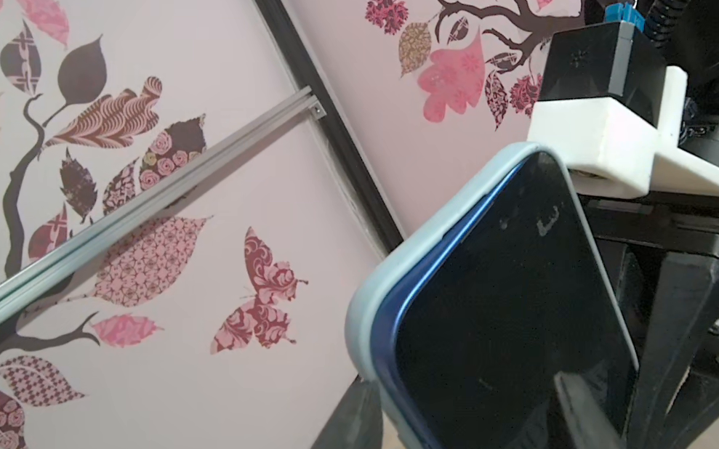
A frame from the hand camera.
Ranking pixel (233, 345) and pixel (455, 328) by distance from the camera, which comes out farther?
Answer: Pixel (233, 345)
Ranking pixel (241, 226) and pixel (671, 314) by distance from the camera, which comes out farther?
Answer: Pixel (241, 226)
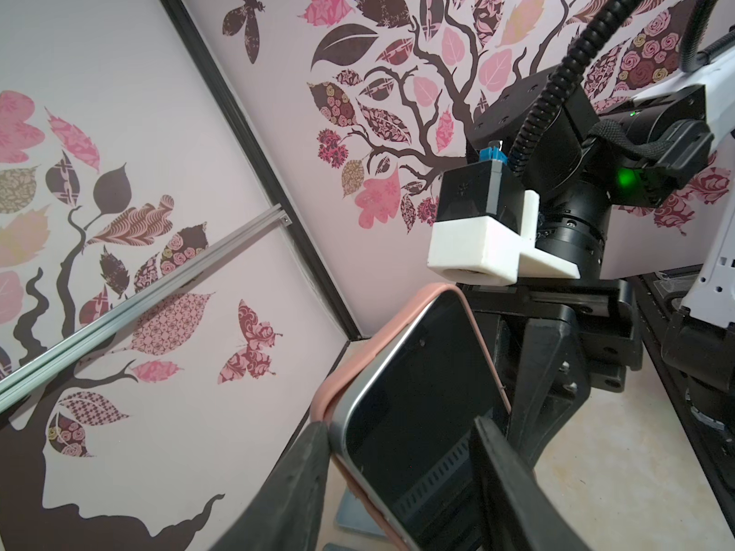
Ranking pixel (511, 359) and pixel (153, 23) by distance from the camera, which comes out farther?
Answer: Pixel (153, 23)
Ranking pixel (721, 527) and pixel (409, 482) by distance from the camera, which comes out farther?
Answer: Pixel (721, 527)
